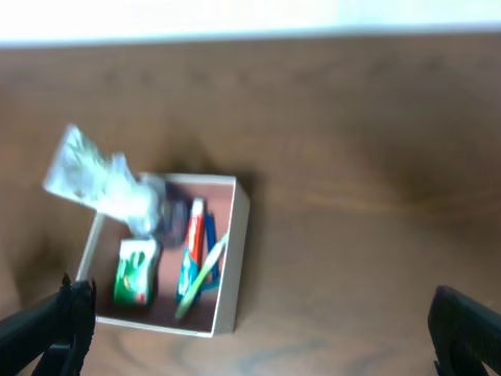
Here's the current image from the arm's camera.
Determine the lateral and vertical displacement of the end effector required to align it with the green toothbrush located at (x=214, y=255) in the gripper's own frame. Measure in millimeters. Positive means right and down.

[-67, 213]

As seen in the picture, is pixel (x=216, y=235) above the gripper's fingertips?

yes

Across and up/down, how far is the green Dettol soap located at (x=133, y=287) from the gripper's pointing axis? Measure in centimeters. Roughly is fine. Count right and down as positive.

[-18, 24]

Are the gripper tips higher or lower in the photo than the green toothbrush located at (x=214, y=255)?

lower

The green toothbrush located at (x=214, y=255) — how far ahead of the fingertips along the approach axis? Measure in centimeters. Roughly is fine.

32

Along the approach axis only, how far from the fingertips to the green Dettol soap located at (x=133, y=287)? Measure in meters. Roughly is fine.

0.29

